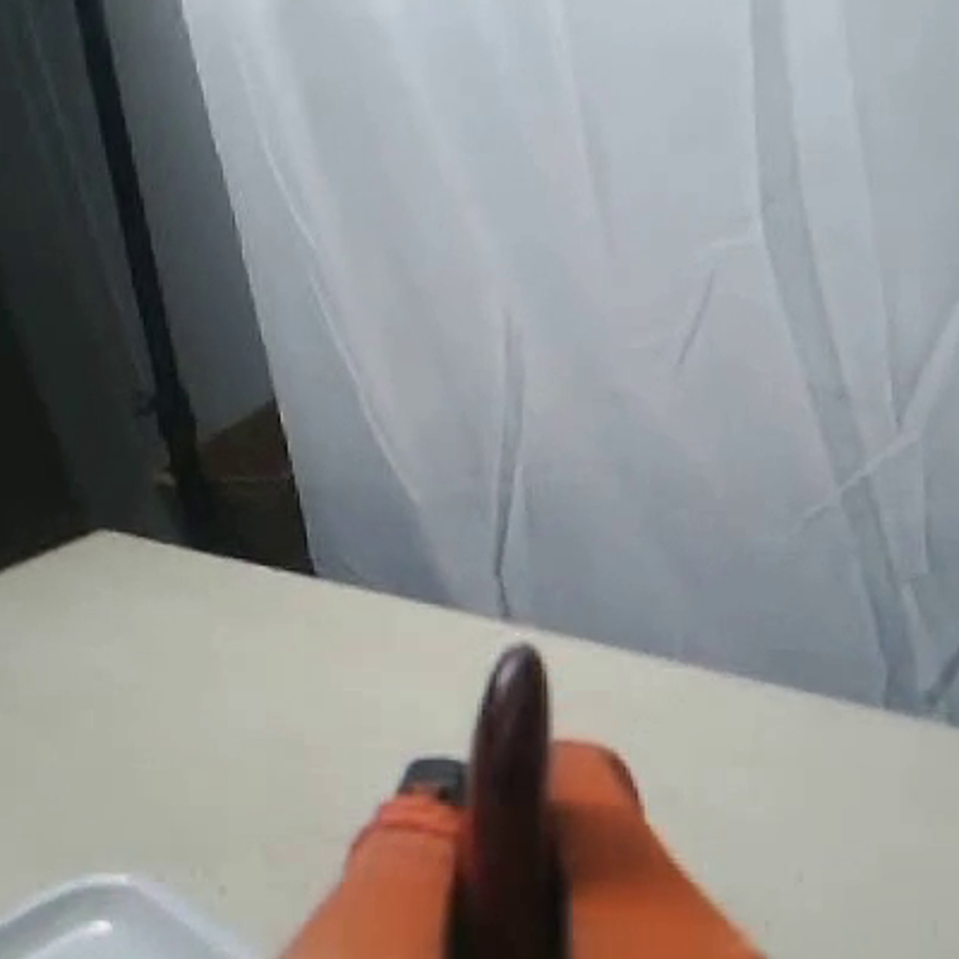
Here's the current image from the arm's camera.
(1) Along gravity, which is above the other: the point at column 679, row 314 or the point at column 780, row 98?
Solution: the point at column 780, row 98
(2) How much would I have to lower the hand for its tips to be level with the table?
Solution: 173 mm
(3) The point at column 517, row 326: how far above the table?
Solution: 120 mm
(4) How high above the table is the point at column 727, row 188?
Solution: 185 mm
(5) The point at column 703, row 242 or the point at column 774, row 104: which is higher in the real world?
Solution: the point at column 774, row 104
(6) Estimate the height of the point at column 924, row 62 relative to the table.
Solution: 227 mm
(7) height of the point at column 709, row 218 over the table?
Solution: 172 mm
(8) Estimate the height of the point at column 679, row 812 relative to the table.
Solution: 0 mm
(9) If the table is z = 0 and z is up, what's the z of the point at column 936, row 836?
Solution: 0 mm
